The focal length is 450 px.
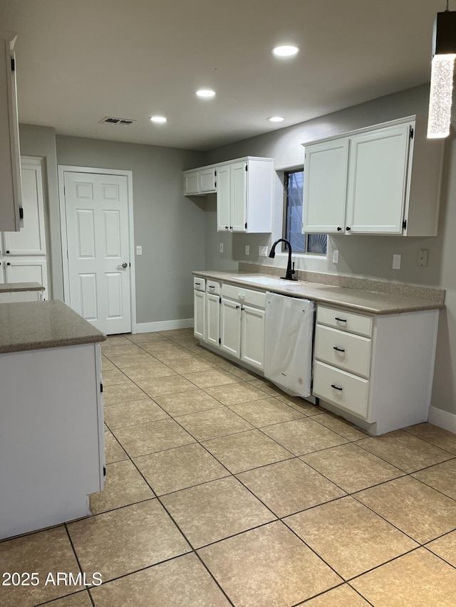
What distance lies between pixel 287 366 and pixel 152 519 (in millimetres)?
1844

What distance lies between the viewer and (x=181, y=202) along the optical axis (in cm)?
609

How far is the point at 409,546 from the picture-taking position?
77.9 inches

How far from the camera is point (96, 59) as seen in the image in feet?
9.25

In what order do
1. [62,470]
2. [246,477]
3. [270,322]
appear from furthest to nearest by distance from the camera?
[270,322] → [246,477] → [62,470]

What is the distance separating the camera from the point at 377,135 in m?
3.14

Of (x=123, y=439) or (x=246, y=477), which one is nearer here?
(x=246, y=477)

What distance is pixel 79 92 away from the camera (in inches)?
139

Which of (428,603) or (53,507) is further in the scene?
(53,507)

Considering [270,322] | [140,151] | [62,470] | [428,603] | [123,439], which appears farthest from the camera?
[140,151]

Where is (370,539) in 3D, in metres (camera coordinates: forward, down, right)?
(2.02, 1.06, 0.64)

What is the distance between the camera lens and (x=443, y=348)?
3.17 metres

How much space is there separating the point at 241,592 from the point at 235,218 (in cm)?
381

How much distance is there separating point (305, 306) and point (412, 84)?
174 centimetres

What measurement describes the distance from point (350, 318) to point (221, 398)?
51.0 inches

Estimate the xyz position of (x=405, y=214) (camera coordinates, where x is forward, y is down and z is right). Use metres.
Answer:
(3.01, -0.59, 1.18)

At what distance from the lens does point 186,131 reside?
489 cm

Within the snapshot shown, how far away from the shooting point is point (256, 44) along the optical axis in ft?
8.40

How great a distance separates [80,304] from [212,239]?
1922mm

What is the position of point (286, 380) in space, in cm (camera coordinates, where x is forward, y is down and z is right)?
(373, 63, 48)

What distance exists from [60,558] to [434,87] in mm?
2194

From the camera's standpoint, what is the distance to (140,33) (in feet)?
7.98
